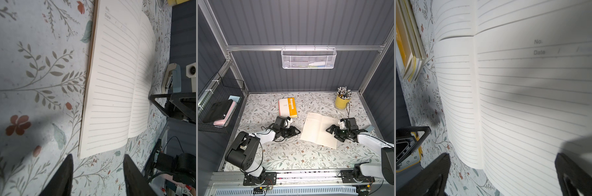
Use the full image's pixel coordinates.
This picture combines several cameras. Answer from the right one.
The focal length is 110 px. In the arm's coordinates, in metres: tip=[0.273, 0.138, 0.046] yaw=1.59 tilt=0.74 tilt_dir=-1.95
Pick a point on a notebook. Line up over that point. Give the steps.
Notebook: at (529, 95)
Spot straight below the gripper: (526, 138)
Gap right in the picture: about 0.002 m
Gap up in the picture: about 0.047 m
Picture right, in the arm's axes = (cos(yaw), sin(yaw)) = (cos(1.59), sin(1.59)) = (-0.019, 1.000)
Picture up, in the arm's axes = (-sin(yaw), cos(yaw)) = (-1.000, -0.019)
Move = gap right * picture right + gap up * picture up = 0.002 * (-0.019, 1.000) + 0.047 * (-1.000, -0.019) = (-0.047, 0.001) m
Goal = tip + move = (0.273, 0.138) + (-0.047, 0.001) = (0.226, 0.139) m
Length of the move = sqrt((-0.047)^2 + 0.001^2) = 0.047 m
Lined up to begin with (within 0.02 m)? 0.047 >= 0.02, so no
